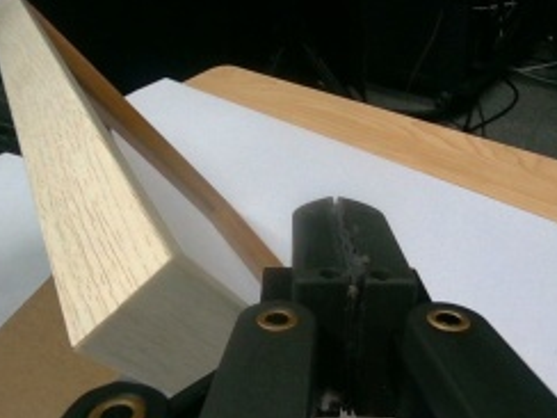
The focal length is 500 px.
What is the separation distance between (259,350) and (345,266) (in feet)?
0.08

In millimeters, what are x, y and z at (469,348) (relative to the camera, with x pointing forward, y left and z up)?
(64, -25, -18)

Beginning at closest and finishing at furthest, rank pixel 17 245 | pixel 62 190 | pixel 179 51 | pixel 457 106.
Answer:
1. pixel 62 190
2. pixel 17 245
3. pixel 179 51
4. pixel 457 106

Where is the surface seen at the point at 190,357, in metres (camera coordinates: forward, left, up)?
(0.087, 0.015, -0.026)

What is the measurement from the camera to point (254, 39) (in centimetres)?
159.0

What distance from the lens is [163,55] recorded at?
136.7 cm

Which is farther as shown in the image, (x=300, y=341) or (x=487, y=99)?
(x=487, y=99)

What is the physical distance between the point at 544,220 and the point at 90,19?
3.699 ft

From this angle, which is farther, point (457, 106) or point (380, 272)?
point (457, 106)

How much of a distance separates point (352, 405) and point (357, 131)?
435mm

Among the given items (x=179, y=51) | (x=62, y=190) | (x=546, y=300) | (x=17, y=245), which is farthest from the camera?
(x=179, y=51)

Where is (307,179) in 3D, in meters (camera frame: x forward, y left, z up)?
(0.411, -0.024, 0.024)

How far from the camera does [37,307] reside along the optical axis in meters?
0.24

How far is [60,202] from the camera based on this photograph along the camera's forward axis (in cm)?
10.8

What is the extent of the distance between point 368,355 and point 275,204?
12.37 inches

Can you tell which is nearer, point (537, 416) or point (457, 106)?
point (537, 416)

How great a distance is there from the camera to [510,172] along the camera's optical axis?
0.41 metres

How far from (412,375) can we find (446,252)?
0.880 ft

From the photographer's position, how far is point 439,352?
0.06 meters

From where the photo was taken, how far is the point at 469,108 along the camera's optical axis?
1629mm

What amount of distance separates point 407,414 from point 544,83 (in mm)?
1933

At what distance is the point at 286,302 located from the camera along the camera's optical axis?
2.98 inches

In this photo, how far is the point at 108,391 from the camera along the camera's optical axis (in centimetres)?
5.9
